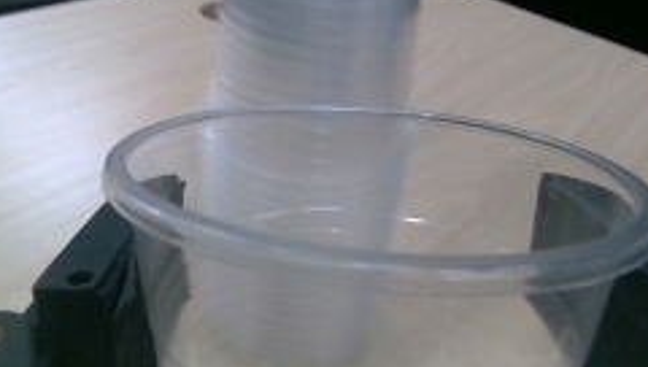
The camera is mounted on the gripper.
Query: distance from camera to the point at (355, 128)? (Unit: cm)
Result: Somewhere near 12.9cm.
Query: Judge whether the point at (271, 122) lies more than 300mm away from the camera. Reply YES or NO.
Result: NO
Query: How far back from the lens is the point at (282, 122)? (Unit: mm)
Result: Around 124mm.
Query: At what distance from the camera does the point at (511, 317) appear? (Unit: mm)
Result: Somewhere near 62mm.
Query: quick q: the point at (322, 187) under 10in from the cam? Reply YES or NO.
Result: YES
